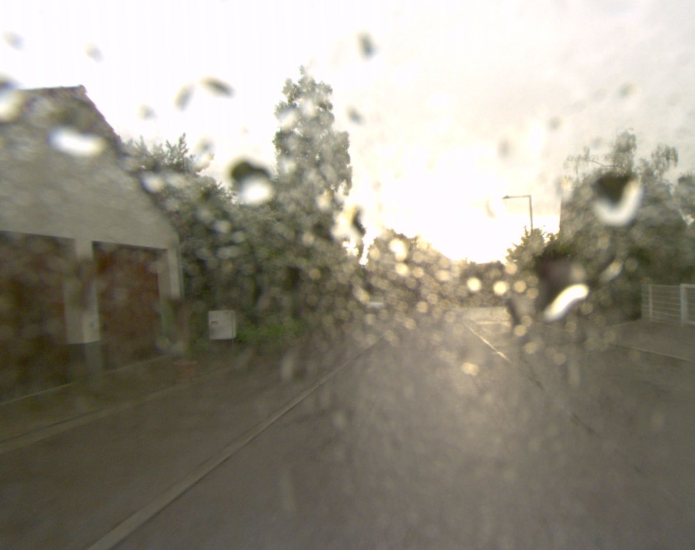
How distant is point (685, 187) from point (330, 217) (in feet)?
71.0

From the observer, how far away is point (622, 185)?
95.4 ft

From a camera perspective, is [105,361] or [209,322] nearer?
[105,361]

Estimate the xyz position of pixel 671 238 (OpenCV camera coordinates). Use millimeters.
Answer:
(20078, -2286, 28256)

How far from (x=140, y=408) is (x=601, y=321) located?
23.2m

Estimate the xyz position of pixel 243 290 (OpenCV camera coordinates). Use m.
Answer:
(-2.87, 0.50, 15.64)

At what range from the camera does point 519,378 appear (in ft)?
31.1

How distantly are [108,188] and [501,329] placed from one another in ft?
56.4

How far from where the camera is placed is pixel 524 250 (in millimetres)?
32855

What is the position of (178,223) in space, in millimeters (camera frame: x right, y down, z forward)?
(-4243, -1302, 14382)

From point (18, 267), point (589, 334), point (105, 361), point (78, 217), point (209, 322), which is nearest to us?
point (18, 267)

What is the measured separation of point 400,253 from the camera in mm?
63599

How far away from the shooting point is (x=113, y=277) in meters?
12.5

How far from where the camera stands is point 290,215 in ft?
104

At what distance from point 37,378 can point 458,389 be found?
7.54 m

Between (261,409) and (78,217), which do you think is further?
(78,217)

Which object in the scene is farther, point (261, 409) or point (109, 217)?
point (109, 217)

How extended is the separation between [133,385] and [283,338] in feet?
17.1

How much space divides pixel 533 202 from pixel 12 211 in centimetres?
2927

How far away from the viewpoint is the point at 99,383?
11047 mm

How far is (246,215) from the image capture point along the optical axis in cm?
1985

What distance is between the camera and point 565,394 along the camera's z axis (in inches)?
308

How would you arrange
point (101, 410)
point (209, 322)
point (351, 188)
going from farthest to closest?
point (351, 188), point (209, 322), point (101, 410)
